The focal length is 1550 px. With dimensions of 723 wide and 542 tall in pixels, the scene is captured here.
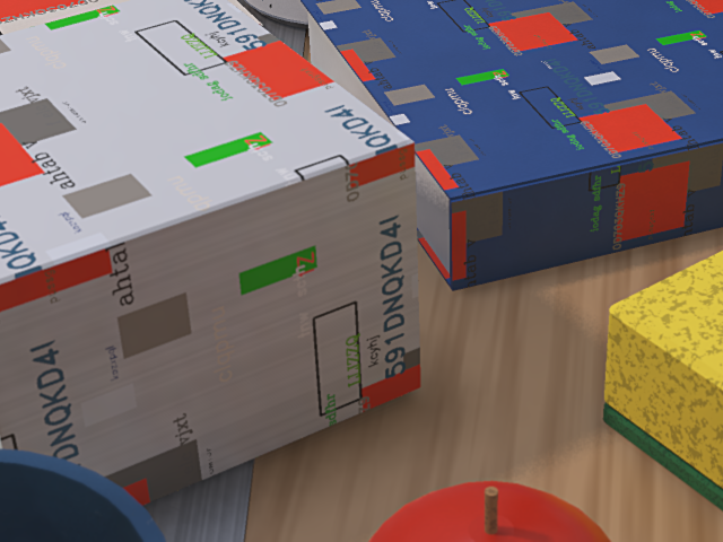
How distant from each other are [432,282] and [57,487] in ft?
0.769

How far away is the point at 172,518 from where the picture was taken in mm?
383

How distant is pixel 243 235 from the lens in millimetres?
362

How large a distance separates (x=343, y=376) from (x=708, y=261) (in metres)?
0.100

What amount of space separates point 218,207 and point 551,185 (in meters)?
0.132

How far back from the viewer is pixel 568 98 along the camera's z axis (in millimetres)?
490

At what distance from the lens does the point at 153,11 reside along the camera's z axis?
1.449 feet

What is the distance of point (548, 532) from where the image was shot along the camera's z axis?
29.9cm

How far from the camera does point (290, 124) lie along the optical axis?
1.261ft

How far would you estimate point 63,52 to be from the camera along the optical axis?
16.63 inches

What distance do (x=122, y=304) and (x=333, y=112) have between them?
0.249ft

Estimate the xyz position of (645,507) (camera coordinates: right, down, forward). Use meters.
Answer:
(0.071, 0.059, 0.382)

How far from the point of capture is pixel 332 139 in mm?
378

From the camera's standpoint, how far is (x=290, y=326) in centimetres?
38.4

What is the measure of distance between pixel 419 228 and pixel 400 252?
9.6 cm

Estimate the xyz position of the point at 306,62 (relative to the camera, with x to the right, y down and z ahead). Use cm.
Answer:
(-1.5, -5.5, 41.2)

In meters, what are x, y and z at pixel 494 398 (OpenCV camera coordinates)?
(0.036, 0.035, 0.420)

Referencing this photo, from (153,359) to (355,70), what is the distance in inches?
6.95
